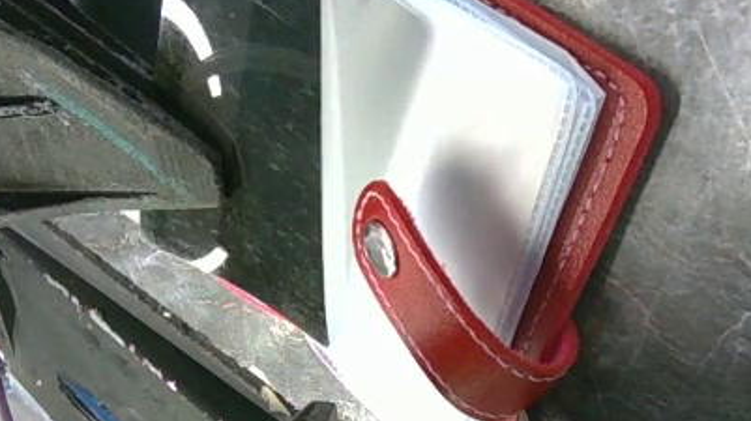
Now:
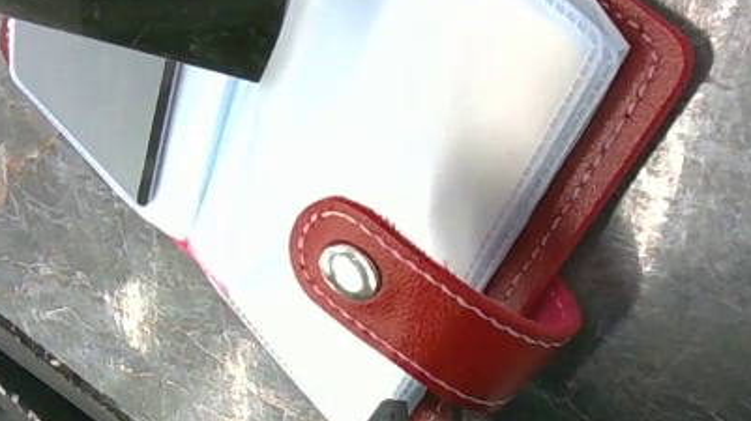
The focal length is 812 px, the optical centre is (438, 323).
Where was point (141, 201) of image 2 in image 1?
hidden
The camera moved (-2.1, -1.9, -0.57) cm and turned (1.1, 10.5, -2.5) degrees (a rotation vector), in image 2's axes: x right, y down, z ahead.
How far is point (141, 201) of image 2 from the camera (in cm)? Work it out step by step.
Match in image 1: hidden, so can't triangulate
Depth: about 18.7 cm
